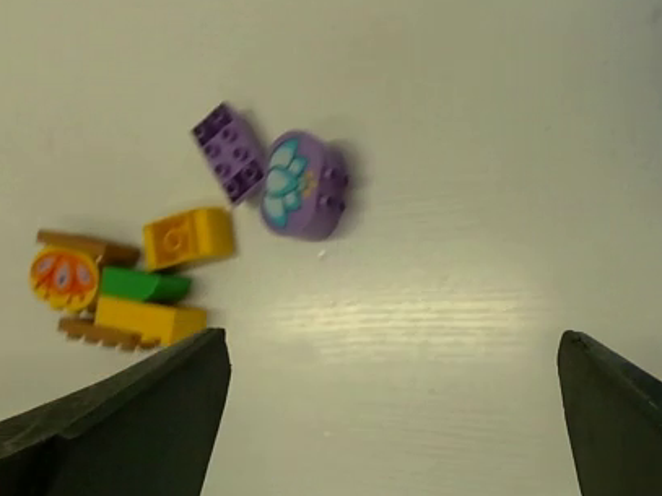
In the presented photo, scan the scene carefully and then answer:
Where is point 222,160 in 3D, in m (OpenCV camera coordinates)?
(-0.068, -0.056, 0.419)

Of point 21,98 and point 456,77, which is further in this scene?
point 21,98

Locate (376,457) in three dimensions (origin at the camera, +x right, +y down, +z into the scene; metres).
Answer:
(0.027, 0.123, 0.370)

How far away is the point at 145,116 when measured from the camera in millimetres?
477

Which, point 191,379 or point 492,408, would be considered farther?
point 492,408

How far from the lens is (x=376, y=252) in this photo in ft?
1.258

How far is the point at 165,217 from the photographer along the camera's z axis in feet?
1.508

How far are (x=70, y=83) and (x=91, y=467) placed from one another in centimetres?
47.9

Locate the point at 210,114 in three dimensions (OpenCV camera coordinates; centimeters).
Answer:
(-7.6, -8.5, 42.5)

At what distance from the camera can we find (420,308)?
1.204ft

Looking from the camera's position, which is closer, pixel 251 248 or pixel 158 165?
pixel 251 248

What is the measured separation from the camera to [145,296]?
0.422 meters

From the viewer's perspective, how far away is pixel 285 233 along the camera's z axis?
0.378 m

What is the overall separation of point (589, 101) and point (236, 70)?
0.770 ft

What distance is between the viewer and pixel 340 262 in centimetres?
39.4

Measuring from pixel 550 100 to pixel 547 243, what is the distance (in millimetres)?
80

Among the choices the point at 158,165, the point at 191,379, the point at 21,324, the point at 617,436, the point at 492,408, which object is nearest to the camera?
the point at 617,436

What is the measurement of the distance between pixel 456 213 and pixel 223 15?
0.728 feet

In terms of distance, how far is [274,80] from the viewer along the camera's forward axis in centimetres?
43.0

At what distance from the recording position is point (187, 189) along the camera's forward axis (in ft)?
1.487

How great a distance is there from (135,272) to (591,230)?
28.2cm

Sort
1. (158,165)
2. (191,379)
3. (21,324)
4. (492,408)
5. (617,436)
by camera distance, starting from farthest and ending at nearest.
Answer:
1. (21,324)
2. (158,165)
3. (492,408)
4. (191,379)
5. (617,436)

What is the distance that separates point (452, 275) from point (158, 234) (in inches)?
7.81
